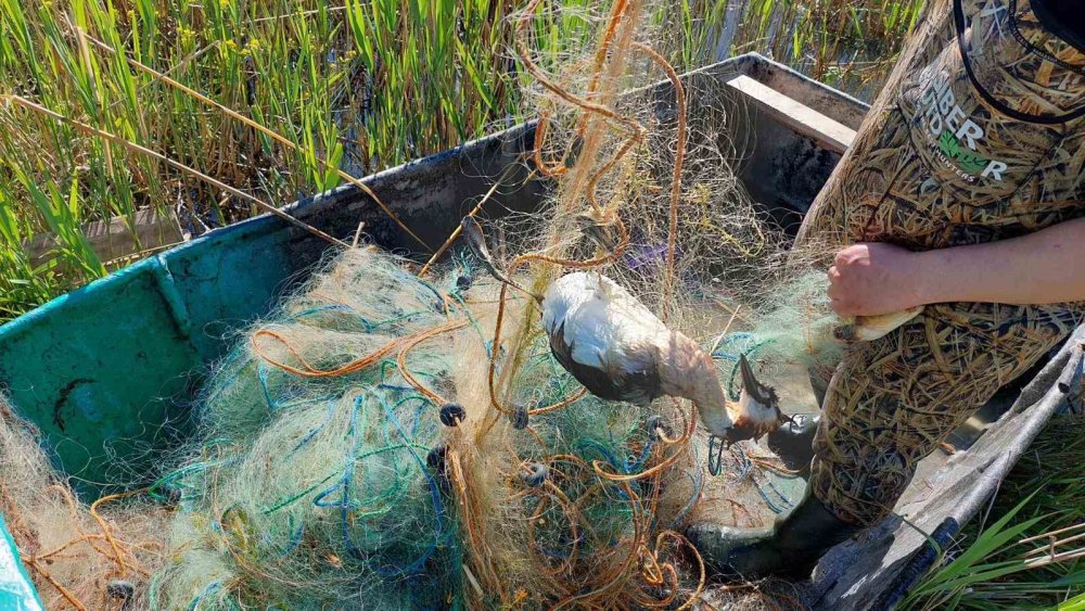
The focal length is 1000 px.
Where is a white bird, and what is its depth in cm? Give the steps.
Location: (637, 352)
Endpoints: (463, 228), (774, 430)
Size in the image = √((774 − 463)² + (430 − 228)²) = 371 px
True size ≈ 47.8 cm
Depth = focal length × true size / size in the image = 1000 × 47.8 / 371 = 128.8 cm
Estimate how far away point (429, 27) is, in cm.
203.7
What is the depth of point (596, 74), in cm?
113.5
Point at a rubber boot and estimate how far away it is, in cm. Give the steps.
Location: (774, 544)
Endpoints: (702, 555), (860, 529)
Size in the image = √((860 − 702)² + (555 − 529)²) = 160 px
True size ≈ 27.2 cm
Depth = focal length × true size / size in the image = 1000 × 27.2 / 160 = 170.0 cm
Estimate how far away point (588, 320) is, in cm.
126.5
